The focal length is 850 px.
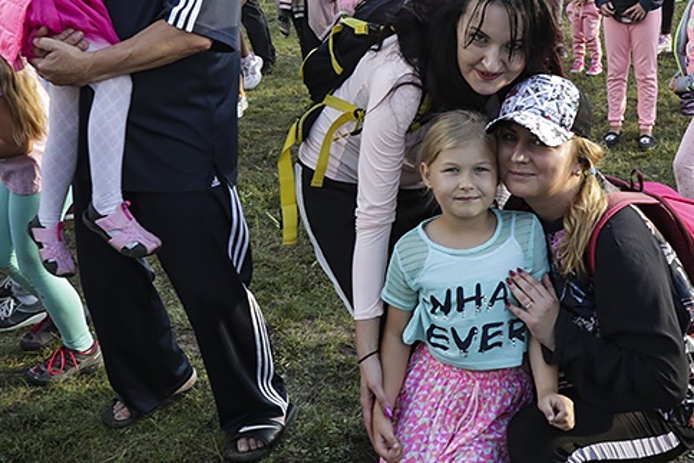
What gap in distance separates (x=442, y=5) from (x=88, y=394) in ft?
7.49

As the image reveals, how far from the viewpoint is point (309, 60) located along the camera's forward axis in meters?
2.75

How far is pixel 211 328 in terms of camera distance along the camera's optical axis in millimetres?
2997

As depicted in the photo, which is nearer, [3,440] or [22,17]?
[22,17]

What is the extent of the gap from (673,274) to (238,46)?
61.7 inches

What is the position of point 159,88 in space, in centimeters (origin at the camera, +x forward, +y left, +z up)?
(273, 59, 46)

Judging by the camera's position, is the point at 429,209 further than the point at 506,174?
Yes

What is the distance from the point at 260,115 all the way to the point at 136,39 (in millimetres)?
4652

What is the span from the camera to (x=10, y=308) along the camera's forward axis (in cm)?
431

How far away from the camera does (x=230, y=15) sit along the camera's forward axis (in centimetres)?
269

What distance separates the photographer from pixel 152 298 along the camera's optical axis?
10.7 ft

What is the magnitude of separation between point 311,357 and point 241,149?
295 cm

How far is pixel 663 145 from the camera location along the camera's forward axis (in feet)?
19.3

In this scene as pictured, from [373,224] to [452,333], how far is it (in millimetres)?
389

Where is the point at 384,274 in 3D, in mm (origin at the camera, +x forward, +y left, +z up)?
(2532, -115, -126)

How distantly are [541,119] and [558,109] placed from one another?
73 mm

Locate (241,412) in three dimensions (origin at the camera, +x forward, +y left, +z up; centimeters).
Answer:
(320, 38, -65)

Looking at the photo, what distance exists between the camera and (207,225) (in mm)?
2881

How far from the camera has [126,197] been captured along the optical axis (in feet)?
9.43

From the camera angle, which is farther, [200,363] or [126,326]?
[200,363]

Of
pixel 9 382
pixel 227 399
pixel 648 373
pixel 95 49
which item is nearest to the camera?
pixel 648 373

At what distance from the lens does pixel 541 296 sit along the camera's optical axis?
230 centimetres

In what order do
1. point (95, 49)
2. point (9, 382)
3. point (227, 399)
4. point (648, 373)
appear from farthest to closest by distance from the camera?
point (9, 382) → point (227, 399) → point (95, 49) → point (648, 373)
